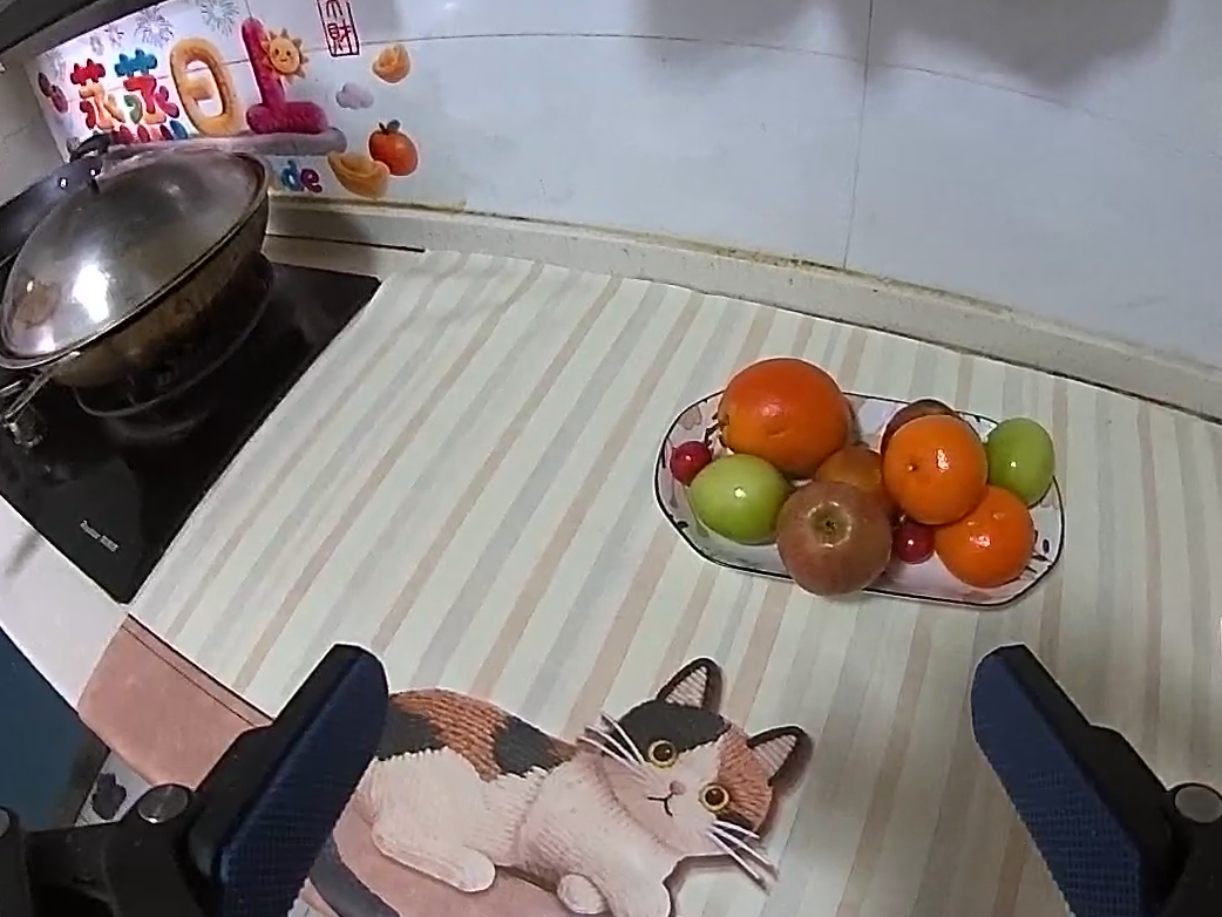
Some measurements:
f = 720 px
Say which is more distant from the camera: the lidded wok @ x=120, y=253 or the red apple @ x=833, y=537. the lidded wok
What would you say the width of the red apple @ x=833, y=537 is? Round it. 6 cm
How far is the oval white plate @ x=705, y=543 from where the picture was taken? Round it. 44 cm
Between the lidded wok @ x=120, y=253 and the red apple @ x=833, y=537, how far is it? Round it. 59 cm
